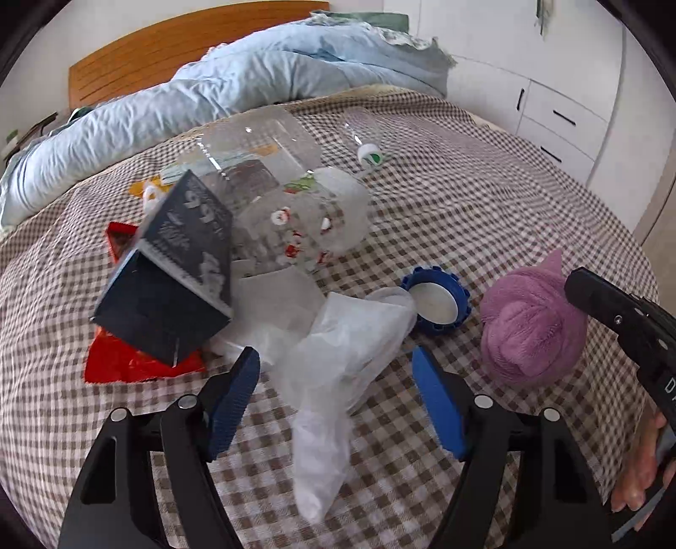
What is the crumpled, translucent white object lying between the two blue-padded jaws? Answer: It appears to be a crumpled piece of thin plastic, such as a plastic bag.
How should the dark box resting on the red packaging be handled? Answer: It should be gripped gently by its opposite sides so that the cardboard is not crushed.
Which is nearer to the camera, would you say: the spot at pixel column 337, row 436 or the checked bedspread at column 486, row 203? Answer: The spot at pixel column 337, row 436
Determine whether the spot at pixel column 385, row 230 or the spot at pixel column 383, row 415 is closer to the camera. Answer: The spot at pixel column 383, row 415
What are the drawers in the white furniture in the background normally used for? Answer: They are normally used for storing clothes and other household belongings.
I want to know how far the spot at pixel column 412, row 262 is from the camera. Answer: Around 211 mm
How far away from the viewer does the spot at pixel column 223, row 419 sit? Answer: Around 72 mm
